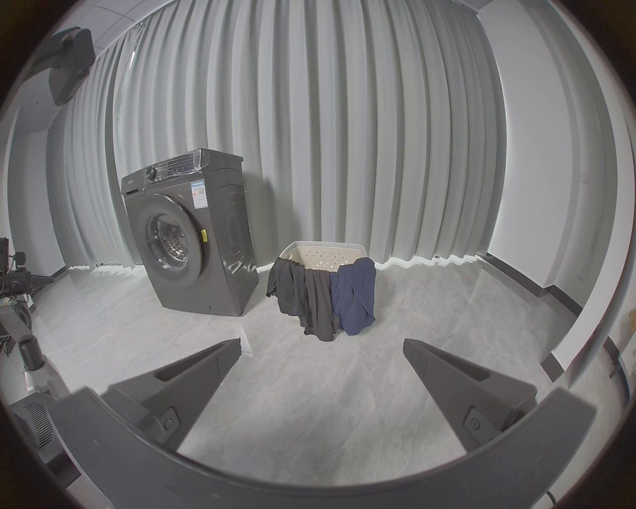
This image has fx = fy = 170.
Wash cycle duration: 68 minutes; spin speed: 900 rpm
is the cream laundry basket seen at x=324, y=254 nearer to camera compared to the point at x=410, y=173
yes

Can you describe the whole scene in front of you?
A dark front-loading washing machine stands on a pale, marbled floor next to a light basket with dark clothes hanging over its edge. Long pale curtains hang behind them, with white walls to the sides. Two dark gripper fingers reach in from the bottom of the view.

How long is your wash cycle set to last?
The wash cycle is set to last 68 minutes.

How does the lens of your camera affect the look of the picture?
Strong fisheye distortion with dark corners

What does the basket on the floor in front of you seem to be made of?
It seems to be made of plastic.

